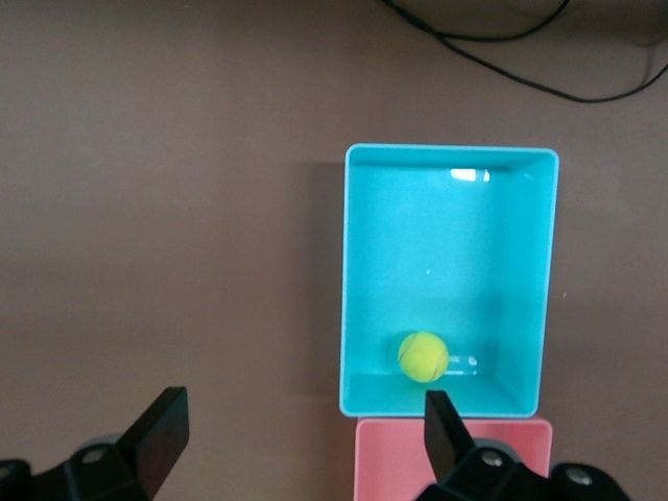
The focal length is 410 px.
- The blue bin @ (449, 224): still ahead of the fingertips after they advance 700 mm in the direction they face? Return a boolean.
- false
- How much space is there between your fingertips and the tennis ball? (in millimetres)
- 395 mm
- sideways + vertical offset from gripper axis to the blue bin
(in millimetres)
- 170 mm right / 51 mm up
